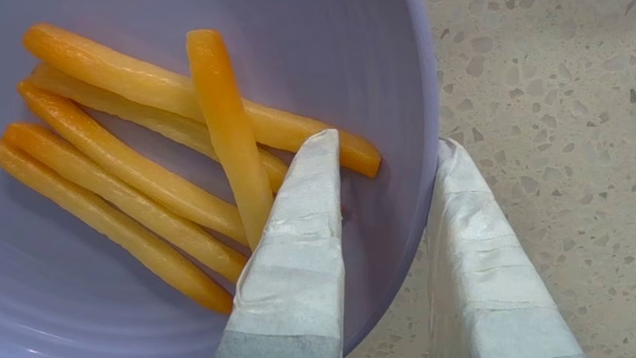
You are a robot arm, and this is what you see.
Measured from the camera, the speckled stone counter @ x=599, y=204 is 13.9 centimetres away.
Out of point x=580, y=23 and the orange-tan sticks @ x=155, y=129, closest to the camera is point x=580, y=23.
Judging by eye, point x=172, y=174 is 14.8 centimetres from the camera.
The z-distance from the camera to point x=324, y=95 is 12.9 centimetres.
The range from the camera to point x=566, y=164 is 13.4 centimetres.
Judging by eye, point x=140, y=130 is 14.7 centimetres from the camera.
Point x=185, y=208 sits 14.6 centimetres from the camera.
